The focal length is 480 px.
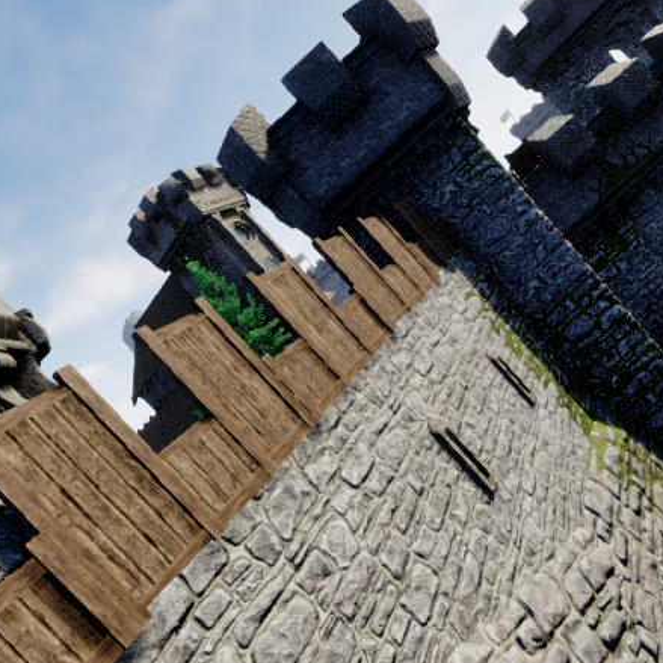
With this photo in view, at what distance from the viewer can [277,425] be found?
19.9 ft

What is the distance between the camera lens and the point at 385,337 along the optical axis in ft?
28.0

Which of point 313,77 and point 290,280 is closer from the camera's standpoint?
point 290,280

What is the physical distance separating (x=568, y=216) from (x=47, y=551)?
18.7m

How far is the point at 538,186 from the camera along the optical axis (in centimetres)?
1765

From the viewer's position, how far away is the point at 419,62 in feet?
42.1

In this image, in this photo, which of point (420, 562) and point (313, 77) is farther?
point (313, 77)

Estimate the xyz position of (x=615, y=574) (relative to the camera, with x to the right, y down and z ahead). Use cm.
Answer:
(514, 440, 833)

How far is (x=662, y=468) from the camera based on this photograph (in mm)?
12305

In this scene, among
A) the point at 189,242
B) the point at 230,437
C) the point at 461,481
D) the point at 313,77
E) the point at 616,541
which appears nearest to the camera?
the point at 230,437

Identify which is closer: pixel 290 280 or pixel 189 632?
pixel 189 632

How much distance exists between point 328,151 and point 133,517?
11.1 meters

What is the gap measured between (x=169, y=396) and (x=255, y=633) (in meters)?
46.0

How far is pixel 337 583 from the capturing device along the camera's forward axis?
5.37 m

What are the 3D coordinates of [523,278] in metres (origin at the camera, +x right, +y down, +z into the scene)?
(5.57, -1.53, 13.48)

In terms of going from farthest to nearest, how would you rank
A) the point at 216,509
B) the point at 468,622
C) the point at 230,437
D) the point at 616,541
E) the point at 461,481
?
1. the point at 616,541
2. the point at 461,481
3. the point at 468,622
4. the point at 230,437
5. the point at 216,509

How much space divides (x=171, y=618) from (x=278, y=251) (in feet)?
125

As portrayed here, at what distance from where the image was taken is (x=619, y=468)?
11042mm

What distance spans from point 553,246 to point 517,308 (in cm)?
206

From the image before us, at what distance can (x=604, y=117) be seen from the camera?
1721cm

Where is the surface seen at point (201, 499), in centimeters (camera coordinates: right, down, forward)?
(-128, 167, 502)

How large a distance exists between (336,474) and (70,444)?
2992 mm

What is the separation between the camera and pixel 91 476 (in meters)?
4.54
